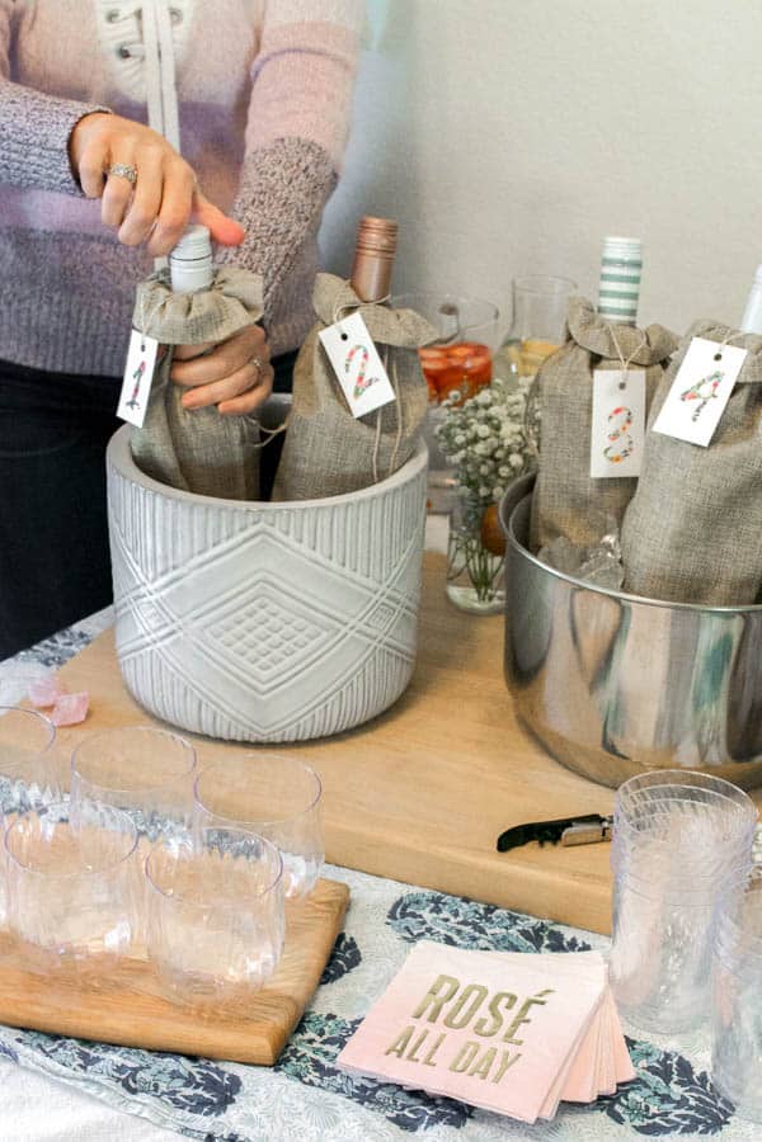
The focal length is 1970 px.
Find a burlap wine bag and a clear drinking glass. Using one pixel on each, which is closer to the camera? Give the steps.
Burlap wine bag: pixel (572, 424), depth ≈ 138.8 cm
Clear drinking glass: pixel (215, 915), depth ≈ 115.2 cm
Compare the depths: 115.2 < 138.8
Closer to the camera: clear drinking glass
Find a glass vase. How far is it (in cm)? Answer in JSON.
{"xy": [475, 556], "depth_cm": 160.2}
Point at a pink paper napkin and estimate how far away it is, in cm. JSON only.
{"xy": [495, 1029], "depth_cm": 116.1}
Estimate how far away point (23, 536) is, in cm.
177.2
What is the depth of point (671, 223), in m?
1.75
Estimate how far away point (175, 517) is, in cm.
133.1
